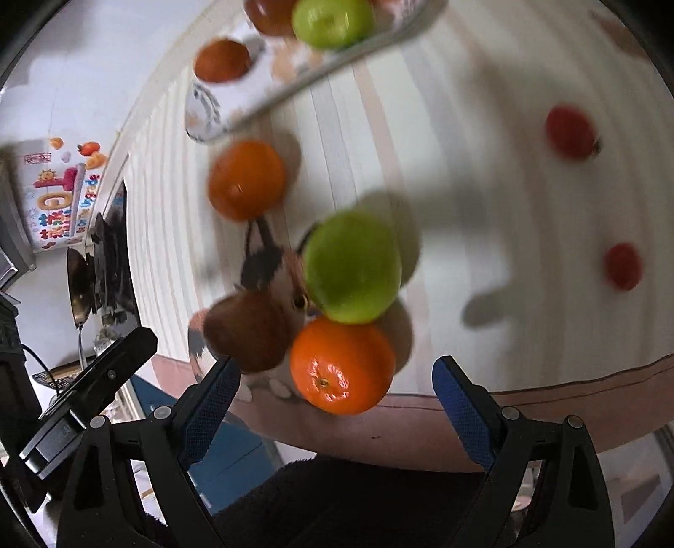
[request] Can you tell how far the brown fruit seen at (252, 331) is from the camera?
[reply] approximately 16.9 cm
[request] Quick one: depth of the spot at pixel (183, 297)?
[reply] approximately 30.1 cm
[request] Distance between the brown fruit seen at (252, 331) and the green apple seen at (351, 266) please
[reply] approximately 8.9 cm
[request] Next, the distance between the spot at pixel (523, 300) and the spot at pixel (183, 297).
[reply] approximately 35.7 cm
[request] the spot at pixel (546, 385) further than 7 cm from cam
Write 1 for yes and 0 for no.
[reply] 1
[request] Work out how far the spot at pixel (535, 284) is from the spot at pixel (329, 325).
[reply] approximately 12.1 cm
